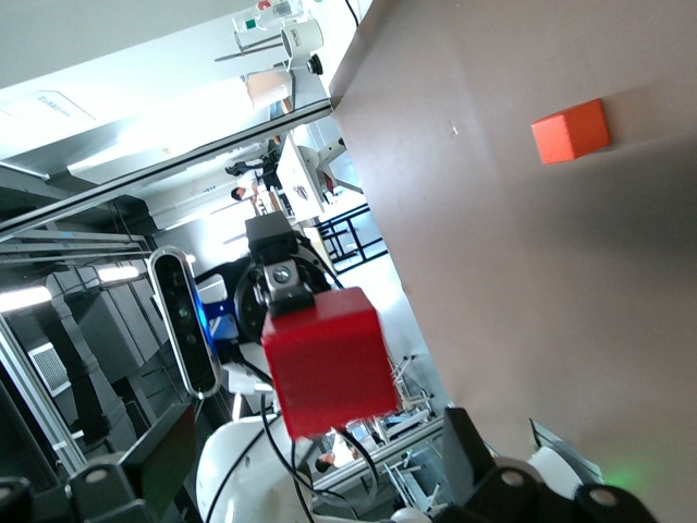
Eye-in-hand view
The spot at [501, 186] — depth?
0.654 metres

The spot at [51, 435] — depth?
1.240 metres

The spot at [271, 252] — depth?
0.241 metres

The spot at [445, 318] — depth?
1.135 metres

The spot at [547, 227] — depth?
0.589 metres

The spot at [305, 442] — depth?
0.542 metres

